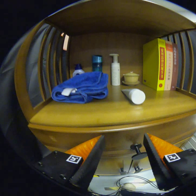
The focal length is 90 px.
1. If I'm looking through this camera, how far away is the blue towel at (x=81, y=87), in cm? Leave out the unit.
26.5
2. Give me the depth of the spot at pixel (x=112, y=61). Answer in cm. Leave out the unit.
44.4
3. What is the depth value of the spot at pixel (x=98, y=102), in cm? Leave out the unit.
25.4
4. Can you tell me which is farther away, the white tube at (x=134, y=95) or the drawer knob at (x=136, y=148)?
white tube
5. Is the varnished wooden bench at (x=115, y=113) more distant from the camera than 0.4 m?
No.
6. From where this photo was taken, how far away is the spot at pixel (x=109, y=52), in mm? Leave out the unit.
430
